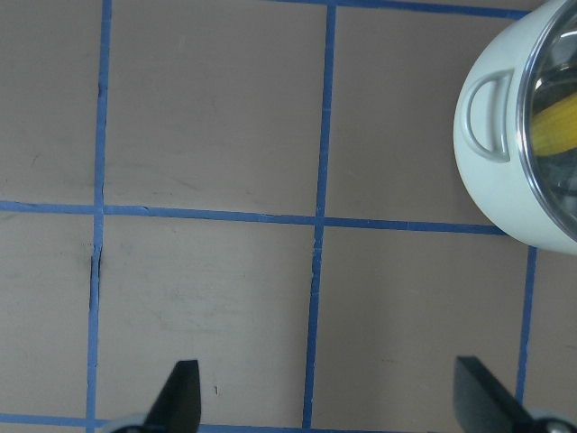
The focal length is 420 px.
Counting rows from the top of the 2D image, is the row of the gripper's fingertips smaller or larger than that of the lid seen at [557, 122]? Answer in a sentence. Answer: The row number is larger for the gripper's fingertips.
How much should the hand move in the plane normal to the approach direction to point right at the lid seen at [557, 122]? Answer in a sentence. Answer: The alignment correction needed for the lid seen at [557, 122] in the gripper's frame is 9.1 in to the right and 4.8 in up.
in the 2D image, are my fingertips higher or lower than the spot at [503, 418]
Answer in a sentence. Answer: The fingertips are higher in the 2D image.
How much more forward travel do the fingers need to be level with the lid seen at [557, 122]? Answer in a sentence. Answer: Along the gripper's pointing direction, the lid seen at [557, 122] lies ahead of the fingertips by 9.2 in.
